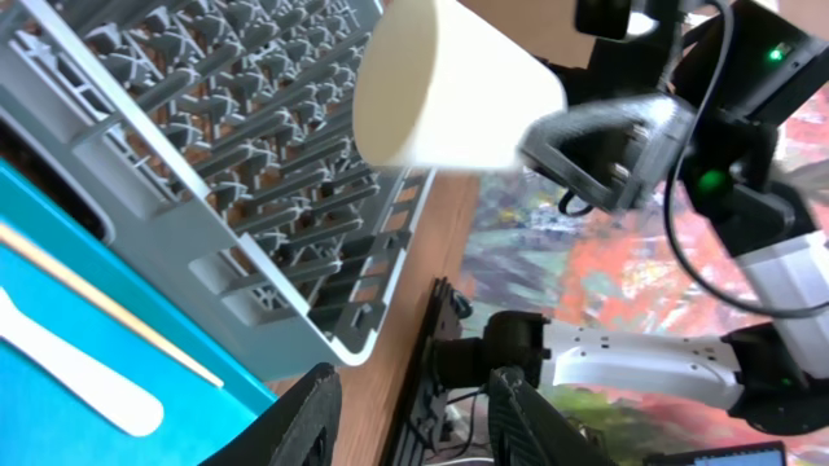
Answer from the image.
Q1. Which sideways nudge to the chopstick at column 35, row 253 is the risky one with the white cup at column 454, row 92 nearby, right or left from the camera's view?
A1. Right.

Q2. To close the gap between the white cup at column 454, row 92 and the white fork at column 101, row 387 by moving only the white cup at column 454, row 92, which way should the arm slide it in the image, left or right?
A2. Left.

Q3. In pixel coordinates with the origin at the top-left and y increasing downward, which has the larger y value: the chopstick at column 35, row 253 or the white fork at column 101, row 387?
A3. The white fork.

Q4. In a camera coordinate system whose z axis points into the scene, would the white fork at column 101, row 387 sit at a lower z than the white cup at column 454, row 92?
A4. No.

Q5. To tow the chopstick at column 35, row 253 toward the nearer side edge of the picture, do you pull it right?
A5. No.

Q6. To crop the chopstick at column 35, row 253 out of the photo while keeping the white fork at column 101, row 387, which edge should you trim from: top or bottom?
A6. Top.

